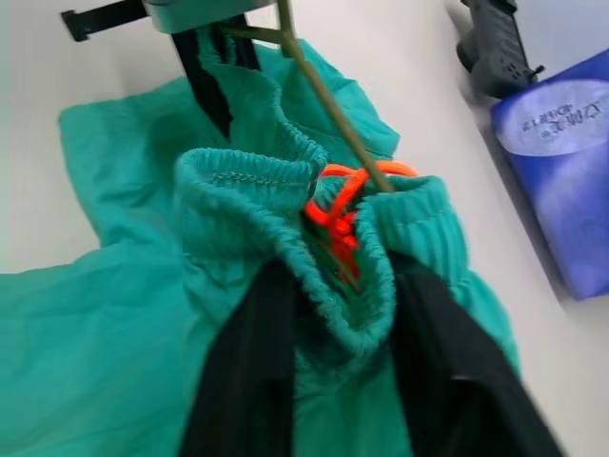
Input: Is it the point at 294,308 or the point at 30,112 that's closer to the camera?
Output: The point at 294,308
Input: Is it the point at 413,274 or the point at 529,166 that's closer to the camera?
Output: The point at 413,274
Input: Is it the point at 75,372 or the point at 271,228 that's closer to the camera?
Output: The point at 271,228
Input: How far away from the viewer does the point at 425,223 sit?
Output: 8.9 centimeters
